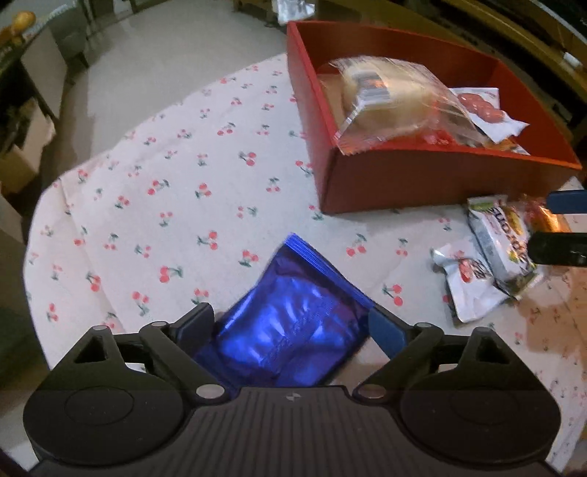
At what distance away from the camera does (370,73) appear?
12.3 cm

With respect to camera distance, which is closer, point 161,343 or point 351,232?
point 161,343

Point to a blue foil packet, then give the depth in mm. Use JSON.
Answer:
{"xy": [286, 327], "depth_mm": 144}

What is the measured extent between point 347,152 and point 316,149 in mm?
50

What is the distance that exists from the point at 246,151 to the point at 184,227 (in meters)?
0.081

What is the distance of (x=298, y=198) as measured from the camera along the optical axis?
0.197m

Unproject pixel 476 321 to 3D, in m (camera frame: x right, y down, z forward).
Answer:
(0.134, 0.054, 0.163)

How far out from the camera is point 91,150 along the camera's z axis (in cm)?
60.0

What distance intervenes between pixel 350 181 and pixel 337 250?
0.048 metres

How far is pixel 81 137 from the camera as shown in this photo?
2.058 feet

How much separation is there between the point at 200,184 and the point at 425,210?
0.580 ft

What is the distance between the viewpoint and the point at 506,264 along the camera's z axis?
0.161 metres

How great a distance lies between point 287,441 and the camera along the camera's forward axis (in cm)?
4.4

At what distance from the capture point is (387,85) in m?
0.118

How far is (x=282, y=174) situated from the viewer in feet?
0.676

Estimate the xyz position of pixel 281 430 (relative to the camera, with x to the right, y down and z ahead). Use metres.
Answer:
(-0.002, 0.038, 0.048)

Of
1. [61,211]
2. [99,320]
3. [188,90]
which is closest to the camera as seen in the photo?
[99,320]

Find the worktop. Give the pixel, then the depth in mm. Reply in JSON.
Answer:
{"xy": [147, 206], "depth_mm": 190}

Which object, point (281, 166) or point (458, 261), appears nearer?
point (458, 261)
